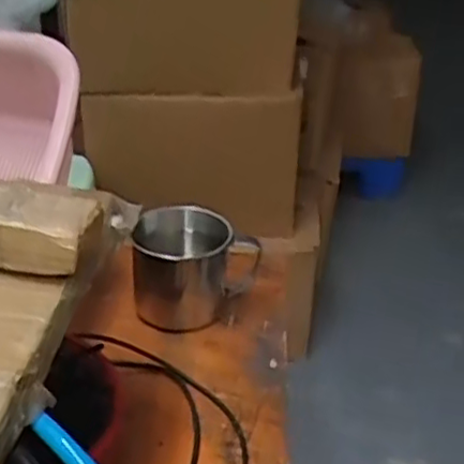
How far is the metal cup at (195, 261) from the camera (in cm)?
53.9
